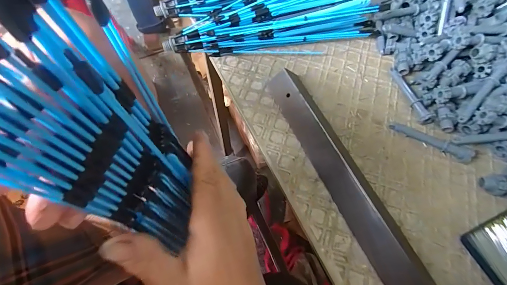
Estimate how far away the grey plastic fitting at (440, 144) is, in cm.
33.4
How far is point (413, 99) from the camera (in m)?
0.351
